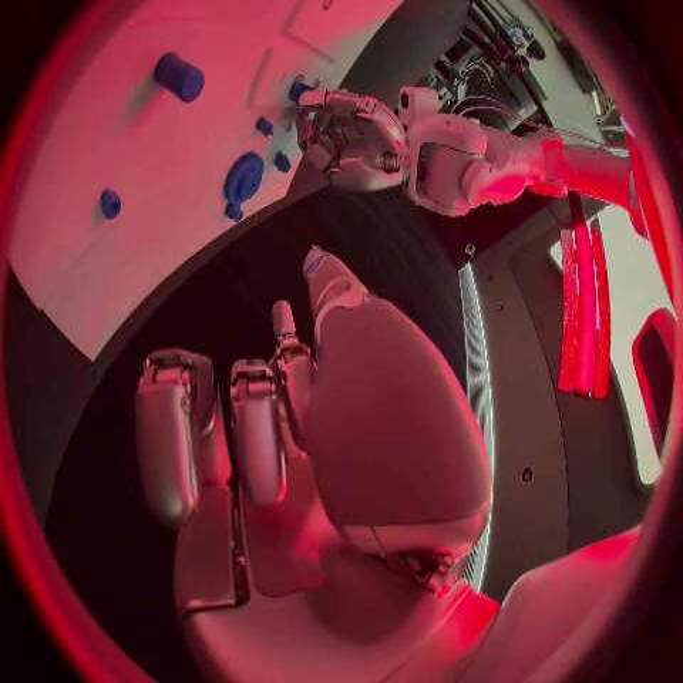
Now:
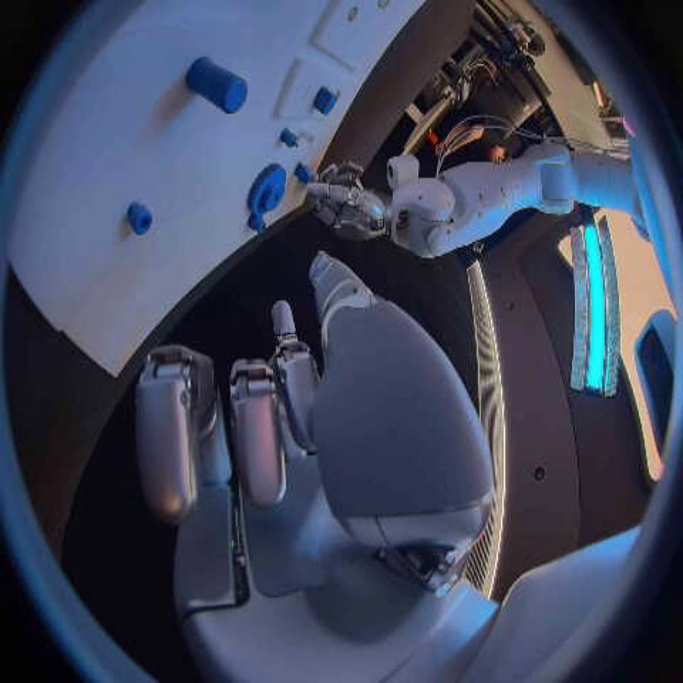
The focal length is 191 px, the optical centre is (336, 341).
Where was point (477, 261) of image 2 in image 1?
[469, 263]
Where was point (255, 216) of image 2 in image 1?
[232, 205]
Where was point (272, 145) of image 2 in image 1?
[247, 133]
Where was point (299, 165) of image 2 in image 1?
[278, 154]
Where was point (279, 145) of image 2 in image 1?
[255, 134]
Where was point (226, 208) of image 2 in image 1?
[202, 195]
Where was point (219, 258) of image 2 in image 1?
[197, 245]
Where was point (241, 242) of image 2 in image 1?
[218, 231]
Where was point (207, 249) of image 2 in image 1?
[182, 236]
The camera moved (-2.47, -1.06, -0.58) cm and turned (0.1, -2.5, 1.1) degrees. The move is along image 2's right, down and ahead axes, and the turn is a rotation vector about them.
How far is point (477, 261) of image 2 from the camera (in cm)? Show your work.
Match in image 1: (469, 263)
Lens distortion: too large to triangulate
Estimated depth ≈ 218.6 cm
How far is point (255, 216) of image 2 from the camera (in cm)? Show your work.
Match in image 1: (232, 205)
Lens distortion: too large to triangulate
Estimated depth ≈ 22.2 cm
